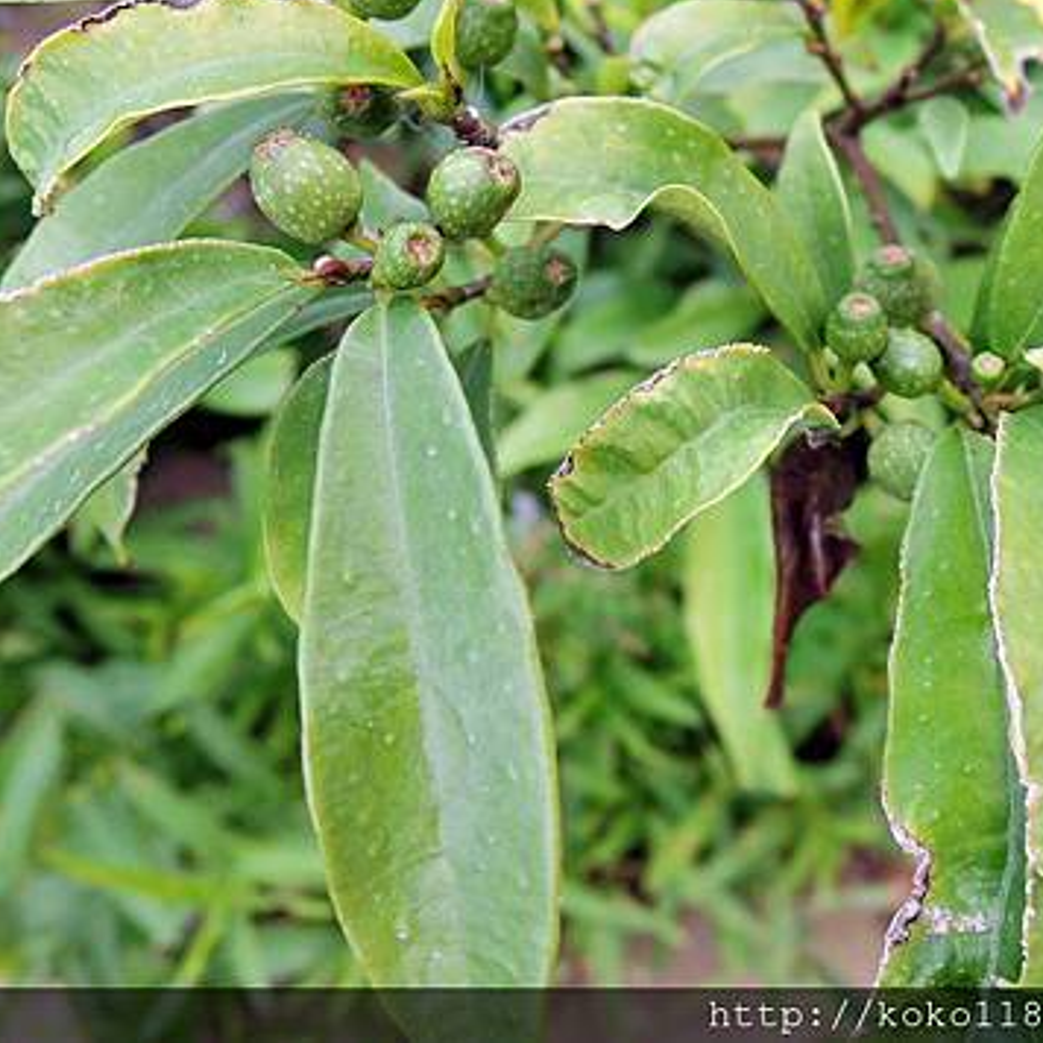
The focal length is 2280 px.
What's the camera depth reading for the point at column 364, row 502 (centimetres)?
25.1 cm

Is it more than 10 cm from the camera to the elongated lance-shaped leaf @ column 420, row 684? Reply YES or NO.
YES

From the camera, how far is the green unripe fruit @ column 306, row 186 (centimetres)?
25.8 cm

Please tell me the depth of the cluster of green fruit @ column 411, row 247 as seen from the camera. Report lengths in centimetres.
26.0 cm

